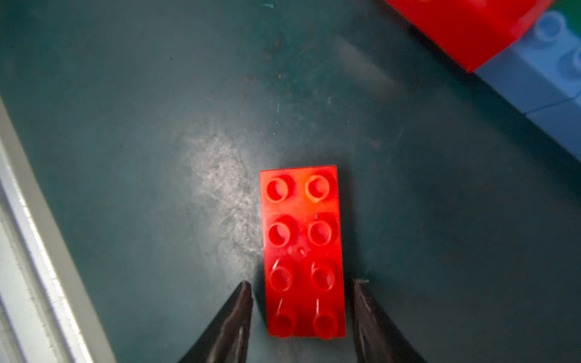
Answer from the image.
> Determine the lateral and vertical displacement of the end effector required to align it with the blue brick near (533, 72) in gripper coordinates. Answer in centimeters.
right by 8.8, then up by 8.7
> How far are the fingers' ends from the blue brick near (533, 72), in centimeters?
12.6
